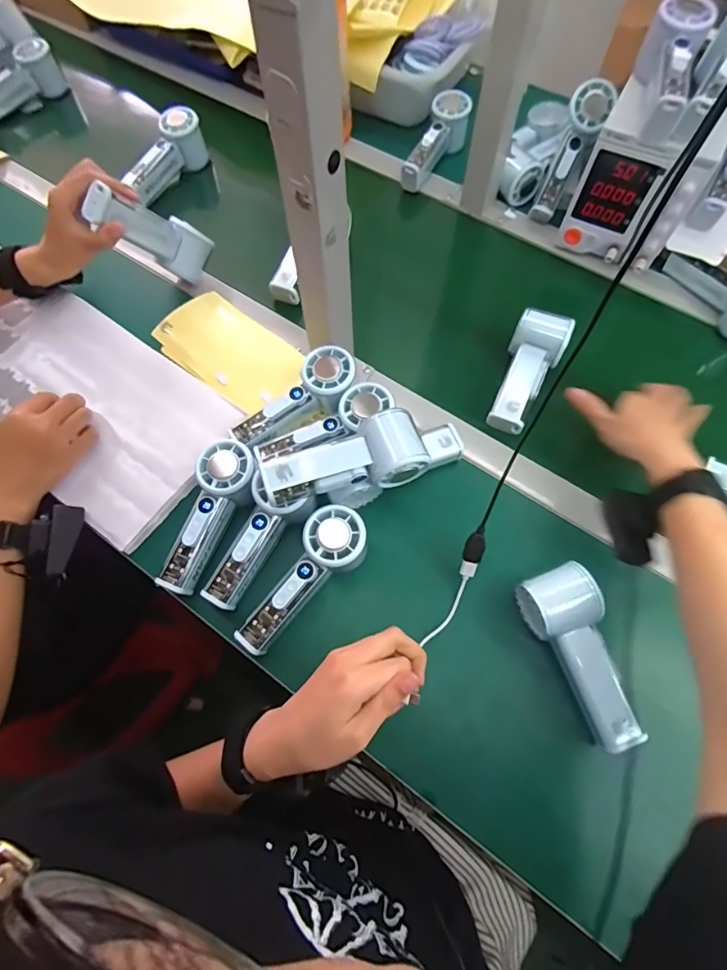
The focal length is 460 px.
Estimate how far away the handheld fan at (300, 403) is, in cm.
49.7
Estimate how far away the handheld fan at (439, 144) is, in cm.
67.9
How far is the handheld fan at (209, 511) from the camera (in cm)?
45.2
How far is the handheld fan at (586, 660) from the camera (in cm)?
41.0
